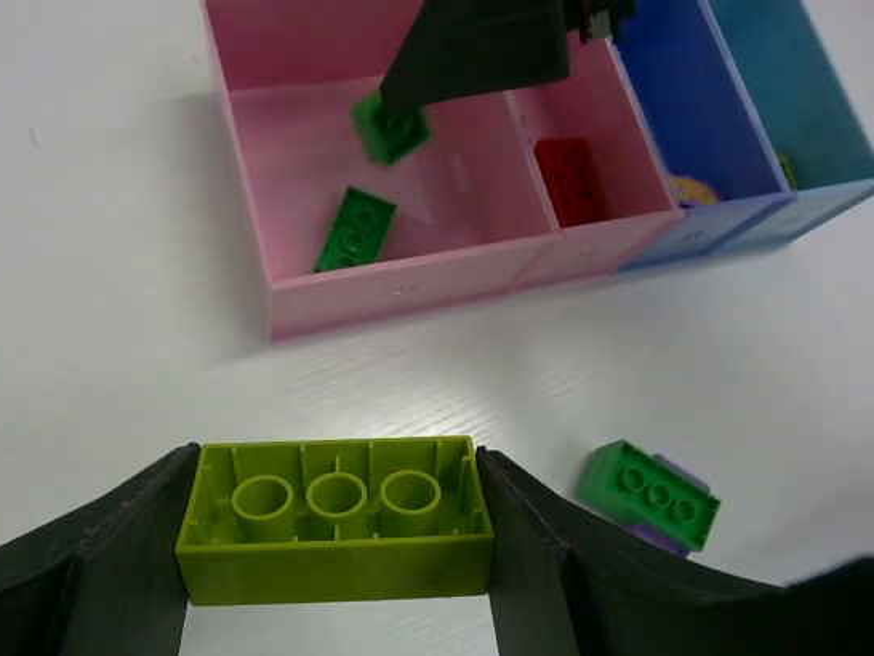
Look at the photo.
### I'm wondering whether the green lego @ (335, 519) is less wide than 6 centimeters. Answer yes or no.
yes

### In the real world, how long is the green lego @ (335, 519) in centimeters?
Estimated 6 centimeters.

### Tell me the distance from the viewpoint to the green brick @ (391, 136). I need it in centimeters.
Estimated at 30 centimeters.

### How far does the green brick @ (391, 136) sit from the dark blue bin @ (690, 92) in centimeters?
That's roughly 23 centimeters.

